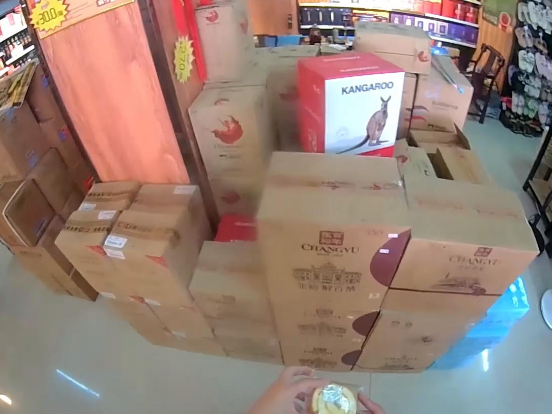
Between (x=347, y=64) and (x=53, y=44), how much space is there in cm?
95.3

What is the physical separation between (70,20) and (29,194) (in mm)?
1175

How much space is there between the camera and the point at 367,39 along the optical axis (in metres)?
1.043

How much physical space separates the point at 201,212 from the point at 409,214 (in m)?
0.773

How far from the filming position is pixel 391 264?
0.745m

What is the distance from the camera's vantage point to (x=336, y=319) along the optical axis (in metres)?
0.996

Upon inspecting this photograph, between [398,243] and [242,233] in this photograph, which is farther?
[242,233]

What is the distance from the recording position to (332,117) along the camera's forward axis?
0.826 m

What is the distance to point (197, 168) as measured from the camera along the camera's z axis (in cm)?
111.6

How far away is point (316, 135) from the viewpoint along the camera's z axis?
0.923 meters

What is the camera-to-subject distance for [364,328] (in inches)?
40.50

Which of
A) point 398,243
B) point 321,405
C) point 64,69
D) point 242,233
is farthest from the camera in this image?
point 242,233

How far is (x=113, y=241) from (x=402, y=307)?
3.105 ft

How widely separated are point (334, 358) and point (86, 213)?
121.0cm

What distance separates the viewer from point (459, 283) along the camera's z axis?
76.0 centimetres

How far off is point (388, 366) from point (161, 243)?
3.814ft

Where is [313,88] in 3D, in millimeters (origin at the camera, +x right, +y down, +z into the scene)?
(105, -328, 818)

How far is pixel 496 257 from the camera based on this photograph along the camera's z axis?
0.666 meters

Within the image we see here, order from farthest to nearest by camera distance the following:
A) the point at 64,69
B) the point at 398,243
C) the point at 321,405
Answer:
the point at 64,69 > the point at 398,243 > the point at 321,405

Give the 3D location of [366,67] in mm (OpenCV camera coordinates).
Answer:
(261, -401, 806)

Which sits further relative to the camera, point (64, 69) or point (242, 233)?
point (242, 233)

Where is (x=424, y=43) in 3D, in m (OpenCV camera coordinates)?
(0.592, -0.657, 1.016)
